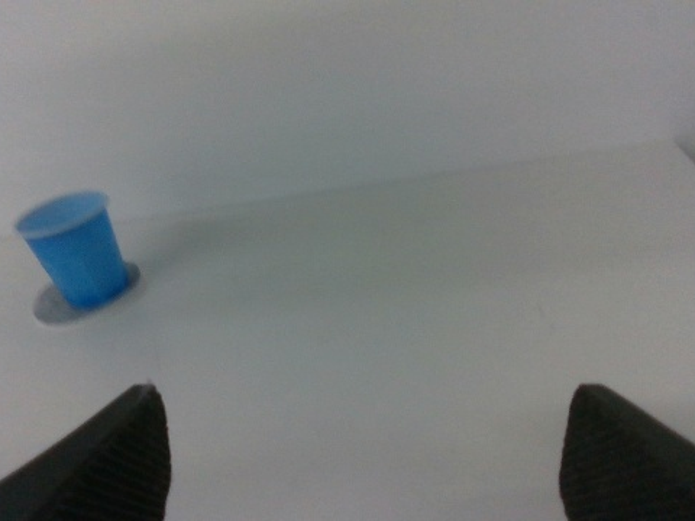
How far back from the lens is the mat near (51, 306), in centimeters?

54.6 centimeters

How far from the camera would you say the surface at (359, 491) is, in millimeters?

325 millimeters

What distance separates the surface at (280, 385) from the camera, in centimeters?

40.6 centimeters

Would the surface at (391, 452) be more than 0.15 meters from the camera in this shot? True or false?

True

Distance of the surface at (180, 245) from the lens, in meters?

0.613 meters

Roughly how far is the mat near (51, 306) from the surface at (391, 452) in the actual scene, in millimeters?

346 millimeters

